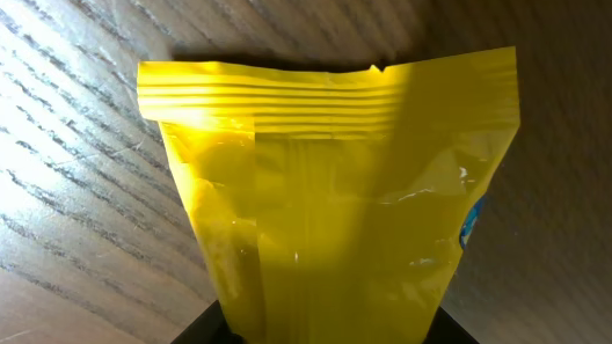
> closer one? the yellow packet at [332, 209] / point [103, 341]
the yellow packet at [332, 209]
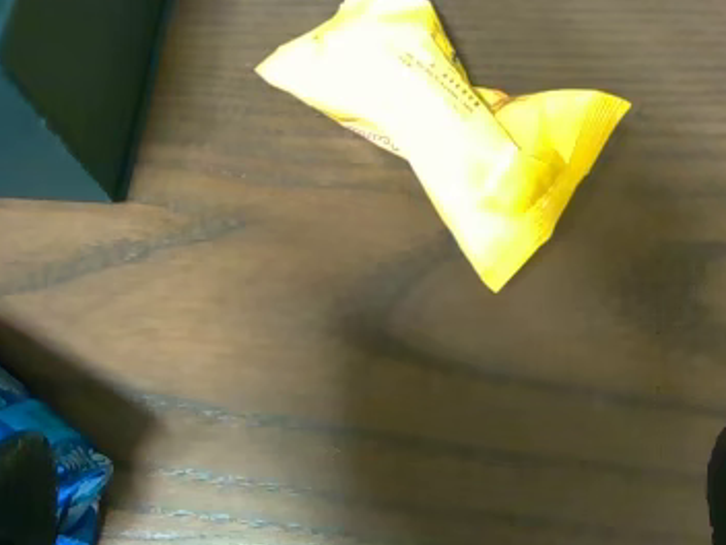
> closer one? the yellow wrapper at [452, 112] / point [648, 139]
the yellow wrapper at [452, 112]
